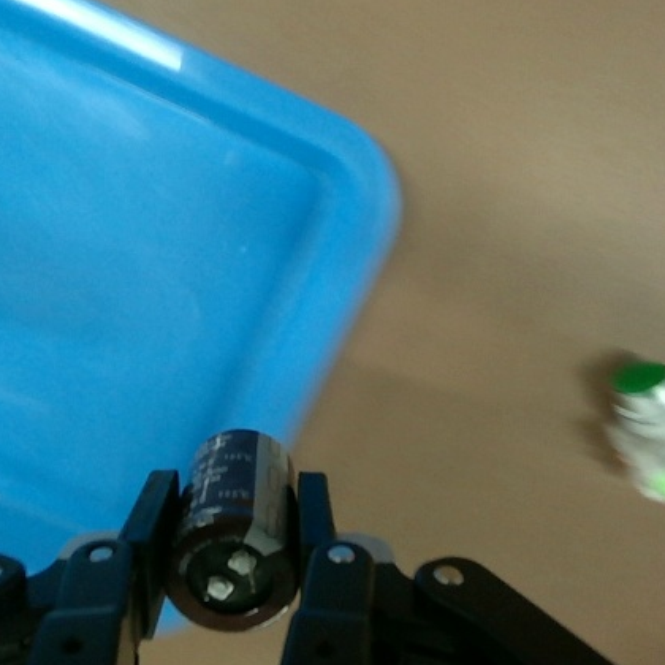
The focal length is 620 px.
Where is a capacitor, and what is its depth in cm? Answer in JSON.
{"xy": [231, 529], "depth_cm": 13.0}
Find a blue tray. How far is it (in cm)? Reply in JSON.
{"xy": [2, 276], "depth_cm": 27.9}
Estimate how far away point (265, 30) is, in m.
0.25
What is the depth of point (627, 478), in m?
0.31
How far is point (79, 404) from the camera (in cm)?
29.7
